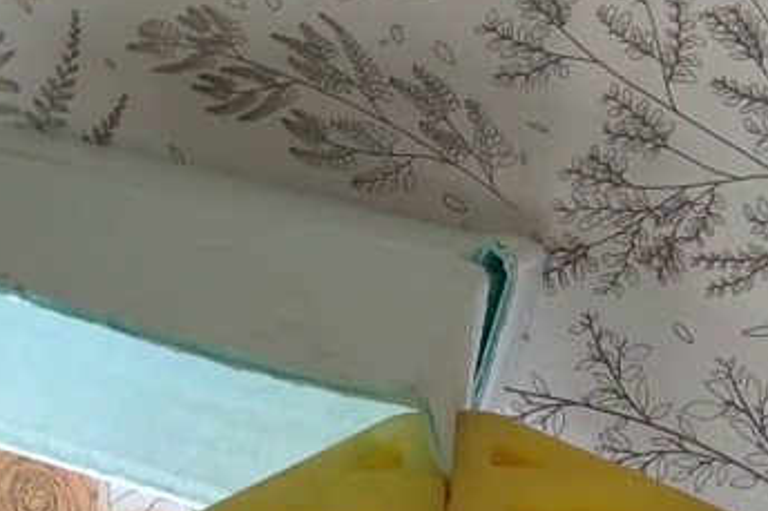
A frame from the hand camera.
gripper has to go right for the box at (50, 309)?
no

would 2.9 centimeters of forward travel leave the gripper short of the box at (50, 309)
no

